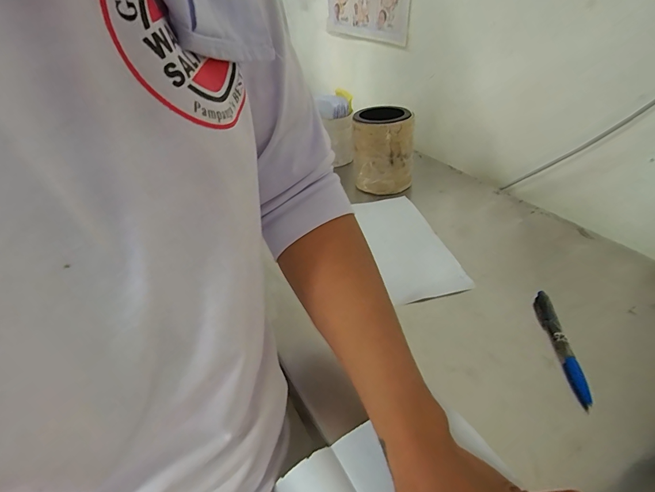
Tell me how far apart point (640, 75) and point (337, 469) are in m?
0.509

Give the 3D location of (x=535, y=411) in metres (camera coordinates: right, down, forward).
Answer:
(0.184, 0.145, 0.310)

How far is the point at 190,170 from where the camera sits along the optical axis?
0.149 meters

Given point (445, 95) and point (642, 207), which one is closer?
point (642, 207)

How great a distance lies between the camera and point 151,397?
0.535ft

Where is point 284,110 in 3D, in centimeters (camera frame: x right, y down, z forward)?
(-2.9, -9.1, 23.6)

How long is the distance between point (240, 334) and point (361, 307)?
0.333ft

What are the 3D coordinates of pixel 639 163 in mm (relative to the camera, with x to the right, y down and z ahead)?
(399, -106, 449)

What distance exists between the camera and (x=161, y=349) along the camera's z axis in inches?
6.32

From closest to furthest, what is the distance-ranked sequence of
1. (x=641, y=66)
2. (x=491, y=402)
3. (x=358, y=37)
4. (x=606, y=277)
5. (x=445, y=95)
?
1. (x=491, y=402)
2. (x=641, y=66)
3. (x=606, y=277)
4. (x=445, y=95)
5. (x=358, y=37)

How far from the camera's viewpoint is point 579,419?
0.993ft

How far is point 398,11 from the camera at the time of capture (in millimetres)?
710

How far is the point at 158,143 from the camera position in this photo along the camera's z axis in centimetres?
13.8

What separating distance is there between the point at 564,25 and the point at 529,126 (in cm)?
23.0

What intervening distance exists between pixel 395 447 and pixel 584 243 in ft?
1.294

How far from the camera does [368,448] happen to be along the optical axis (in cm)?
28.3

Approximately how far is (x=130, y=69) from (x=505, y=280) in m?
0.436

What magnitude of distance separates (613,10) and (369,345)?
445 mm

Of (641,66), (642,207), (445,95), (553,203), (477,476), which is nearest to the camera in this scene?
(477,476)

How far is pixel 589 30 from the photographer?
45.0cm

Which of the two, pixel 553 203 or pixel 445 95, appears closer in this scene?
pixel 553 203

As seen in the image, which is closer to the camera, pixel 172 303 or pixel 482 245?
pixel 172 303

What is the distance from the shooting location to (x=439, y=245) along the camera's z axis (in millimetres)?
484
